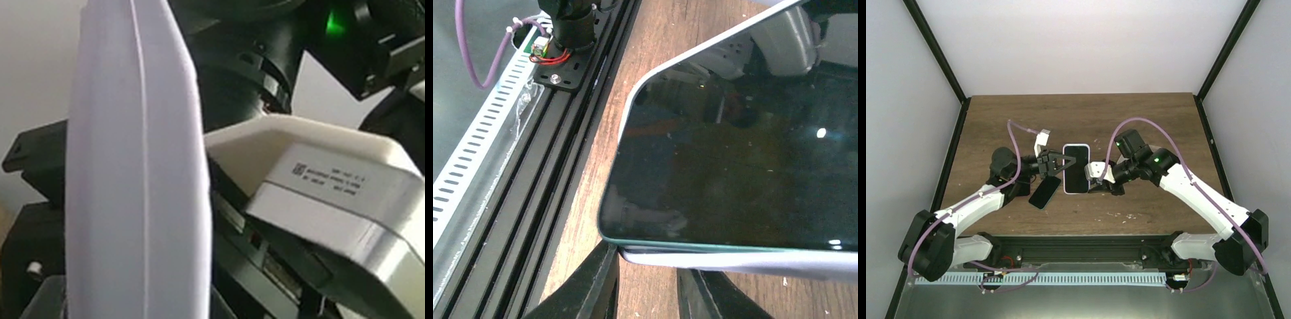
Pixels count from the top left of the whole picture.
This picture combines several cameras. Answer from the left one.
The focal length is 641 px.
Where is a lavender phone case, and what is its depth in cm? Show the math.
Position in the image: (142, 204)
Opposite edges: (65, 221), (210, 221)
Size in the image = 210 − 65 = 145 px
Real size ≈ 1.4 cm
Distance from the camera = focal length × real size ÷ size in the image = 641 × 1.4 ÷ 145 = 6.2 cm
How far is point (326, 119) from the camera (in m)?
0.775
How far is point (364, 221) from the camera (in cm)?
13.0
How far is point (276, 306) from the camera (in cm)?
18.8
